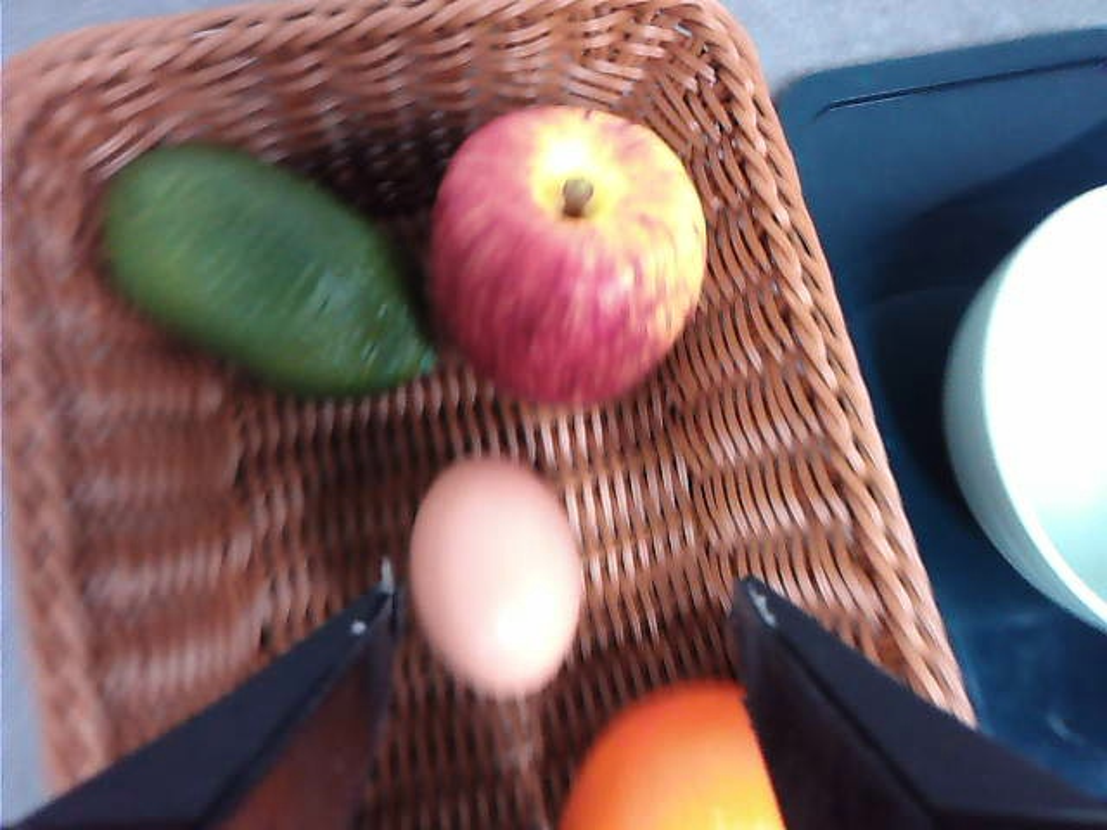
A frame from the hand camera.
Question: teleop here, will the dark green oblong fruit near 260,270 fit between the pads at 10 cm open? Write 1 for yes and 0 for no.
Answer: 1

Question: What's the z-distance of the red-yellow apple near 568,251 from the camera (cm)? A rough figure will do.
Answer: About 18 cm.

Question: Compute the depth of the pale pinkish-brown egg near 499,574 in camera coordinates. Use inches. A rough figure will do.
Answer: Estimated at 8 in.

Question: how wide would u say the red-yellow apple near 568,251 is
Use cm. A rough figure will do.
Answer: Just about 7 cm.

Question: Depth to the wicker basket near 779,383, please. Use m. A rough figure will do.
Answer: The camera is 0.21 m from the wicker basket near 779,383.

